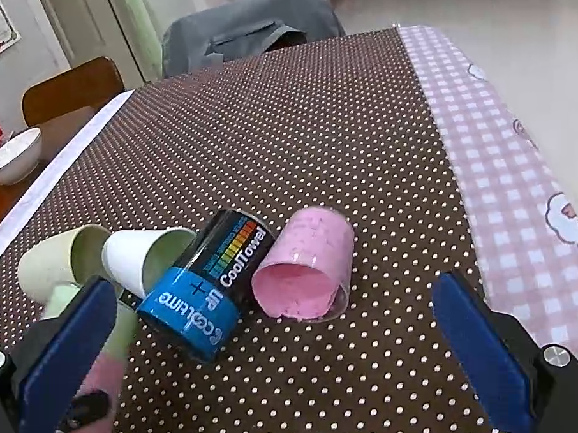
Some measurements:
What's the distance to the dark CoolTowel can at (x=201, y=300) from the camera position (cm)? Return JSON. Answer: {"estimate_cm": 24.8}
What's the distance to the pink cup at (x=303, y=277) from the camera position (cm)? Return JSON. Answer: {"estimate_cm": 25.6}
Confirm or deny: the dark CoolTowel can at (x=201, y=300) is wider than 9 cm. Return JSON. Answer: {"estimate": false}
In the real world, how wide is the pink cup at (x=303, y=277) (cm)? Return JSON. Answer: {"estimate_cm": 5.8}
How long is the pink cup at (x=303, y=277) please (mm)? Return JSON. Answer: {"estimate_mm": 84}
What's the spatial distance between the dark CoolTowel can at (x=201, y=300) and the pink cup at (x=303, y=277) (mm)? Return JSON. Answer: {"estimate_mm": 70}
